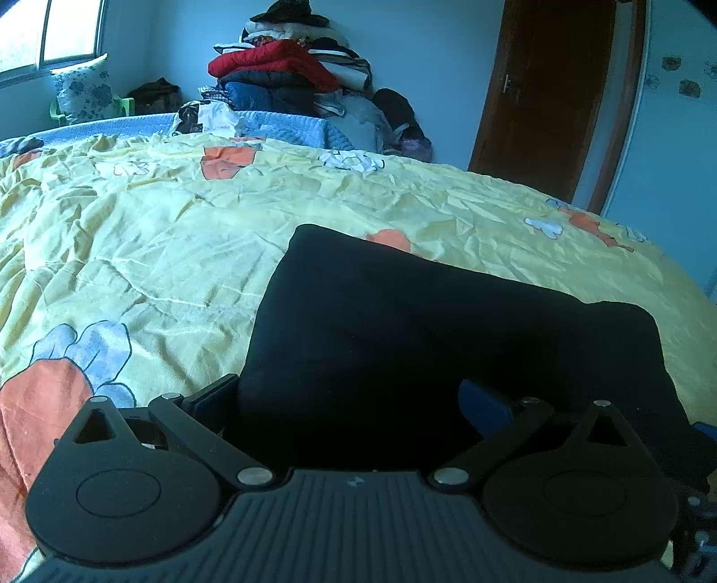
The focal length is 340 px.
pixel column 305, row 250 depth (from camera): 18.9 cm
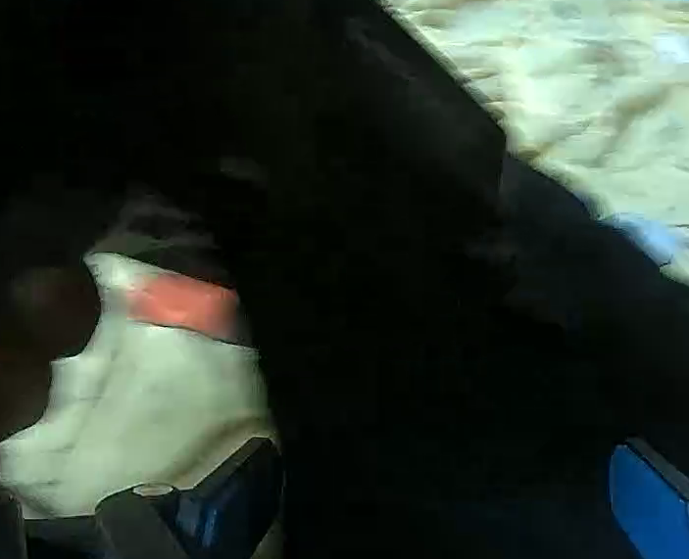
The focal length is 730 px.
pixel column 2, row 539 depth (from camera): 7.6 cm
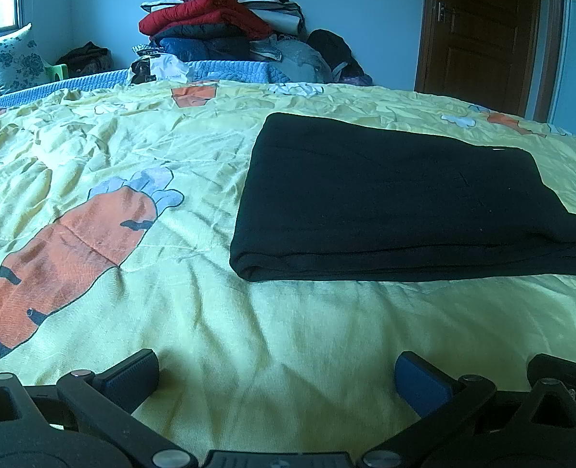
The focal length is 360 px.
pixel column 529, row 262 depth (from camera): 19.4 cm
